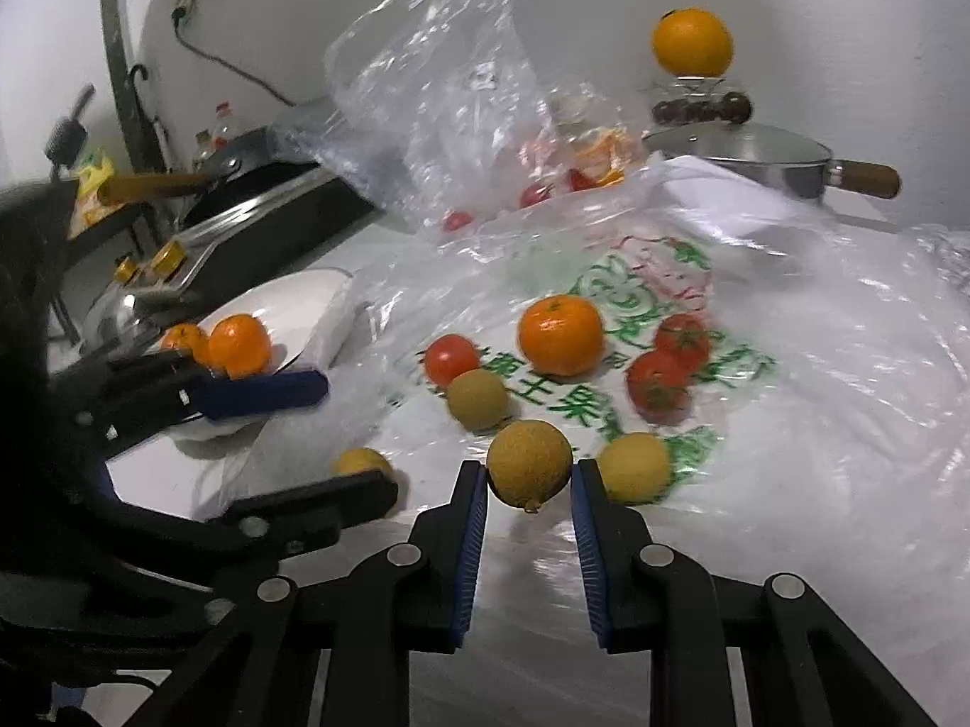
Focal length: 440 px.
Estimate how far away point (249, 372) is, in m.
0.235
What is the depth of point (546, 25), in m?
0.487
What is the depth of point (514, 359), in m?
0.226
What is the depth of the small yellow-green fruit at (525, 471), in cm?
12.7
